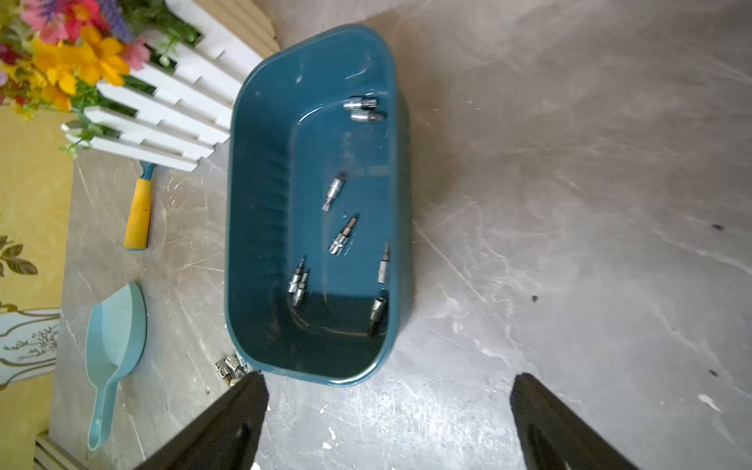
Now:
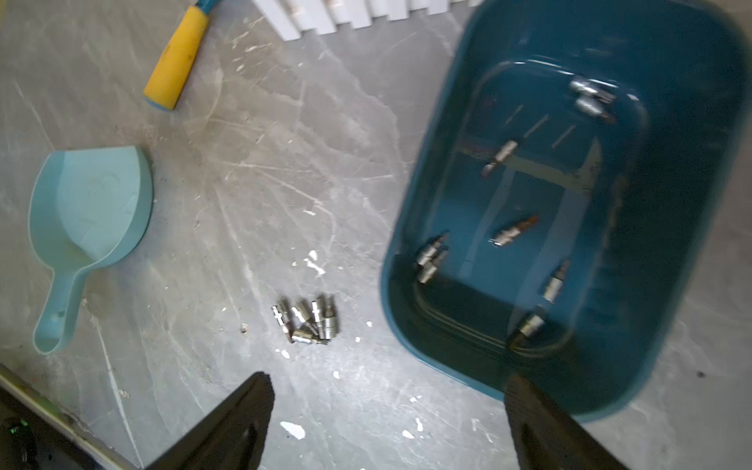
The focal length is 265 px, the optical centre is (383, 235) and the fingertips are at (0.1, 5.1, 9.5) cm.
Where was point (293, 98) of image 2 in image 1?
[202, 206]
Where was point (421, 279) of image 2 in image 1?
[294, 303]
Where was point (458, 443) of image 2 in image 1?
[364, 442]
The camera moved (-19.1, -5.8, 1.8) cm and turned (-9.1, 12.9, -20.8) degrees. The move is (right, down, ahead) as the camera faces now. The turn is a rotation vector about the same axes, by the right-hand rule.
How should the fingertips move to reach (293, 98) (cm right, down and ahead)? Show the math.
In image 1: (202, 206)
Lens distortion: small
Without the rotation = (202, 206) rotated by (9.1, -12.9, 20.8) degrees = (122, 58)
Shift in x = 122 - 293 = -171 px
Pixels from centre = 122 - 383 = -261 px
Depth = (focal length × move right - pixels from centre × move ahead) / shift = (265 × (-19.1) - (-261) × 1.8) / (-171) = (-5061.5 - (-469.8)) / (-171) = -4591.7 / (-171) = 26.9 cm
Right of the camera ≈ -9.2 cm
Down from the camera ≈ -13.0 cm
Offset = (right, down, depth) - fingertips = (-9.2, -13.0, 26.9) - (0.1, 5.1, 9.5) = (-9.3, -18.1, 17.4) cm
If I closed now, would that point be between the fingertips? no
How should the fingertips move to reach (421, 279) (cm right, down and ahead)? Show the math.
In image 1: (294, 303)
Lens distortion: small
Without the rotation = (294, 303) rotated by (9.1, -12.9, 20.8) degrees = (211, 215)
Shift in x = 211 - 421 = -210 px
Pixels from centre = 211 - 383 = -172 px
Depth = (focal length × move right - pixels from centre × move ahead) / shift = (265 × (-19.1) - (-172) × 1.8) / (-210) = (-5061.5 - (-309.6)) / (-210) = -4751.9 / (-210) = 22.6 cm
Right of the camera ≈ 3.3 cm
Down from the camera ≈ 3.5 cm
Offset = (right, down, depth) - fingertips = (3.3, 3.5, 22.6) - (0.1, 5.1, 9.5) = (3.2, -1.6, 13.1) cm
If I closed now, would that point be between the fingertips? no
